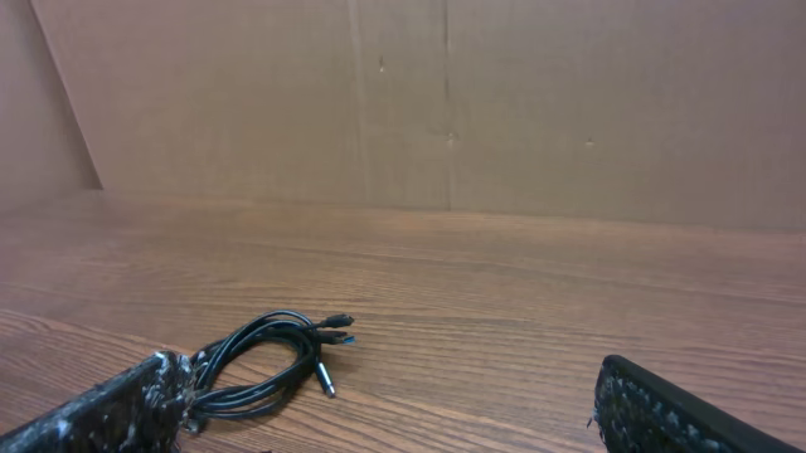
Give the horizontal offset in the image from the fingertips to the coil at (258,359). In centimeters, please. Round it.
left: 13 centimeters
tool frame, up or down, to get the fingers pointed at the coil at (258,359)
down
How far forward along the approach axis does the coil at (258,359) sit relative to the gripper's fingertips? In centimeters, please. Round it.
around 22 centimeters
